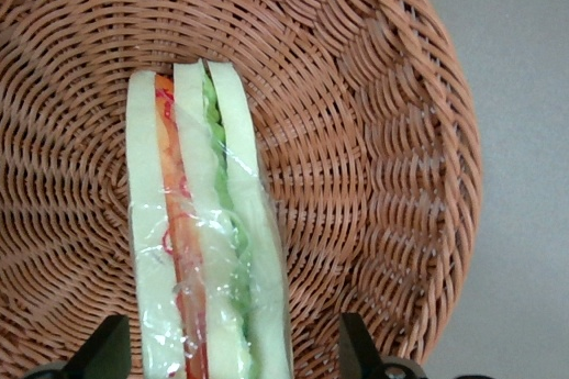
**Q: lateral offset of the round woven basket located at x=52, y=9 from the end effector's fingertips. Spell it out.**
left by ten centimetres

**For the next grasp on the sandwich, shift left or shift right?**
left

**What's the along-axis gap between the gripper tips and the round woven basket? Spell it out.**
five centimetres

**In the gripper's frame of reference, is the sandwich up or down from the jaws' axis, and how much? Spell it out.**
up by four centimetres

